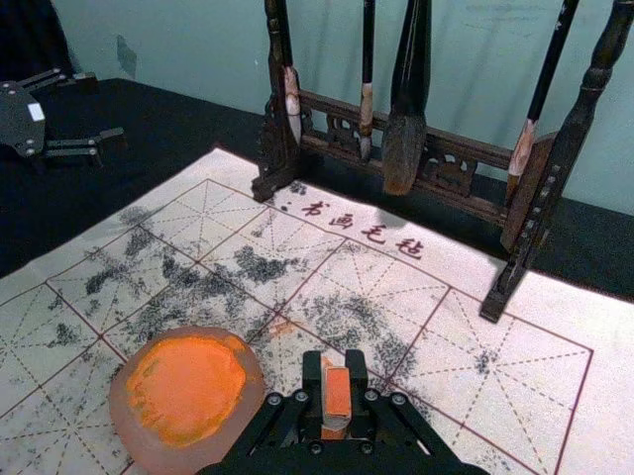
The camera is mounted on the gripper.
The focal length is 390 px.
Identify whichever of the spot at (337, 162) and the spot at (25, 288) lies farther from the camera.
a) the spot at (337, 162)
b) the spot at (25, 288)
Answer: a) the spot at (337, 162)
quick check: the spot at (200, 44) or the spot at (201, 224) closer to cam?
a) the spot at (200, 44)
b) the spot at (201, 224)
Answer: b) the spot at (201, 224)
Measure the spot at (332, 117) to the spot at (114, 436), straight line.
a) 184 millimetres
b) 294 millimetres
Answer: b) 294 millimetres
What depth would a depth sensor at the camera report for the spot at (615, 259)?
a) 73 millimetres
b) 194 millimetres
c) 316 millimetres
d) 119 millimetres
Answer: c) 316 millimetres
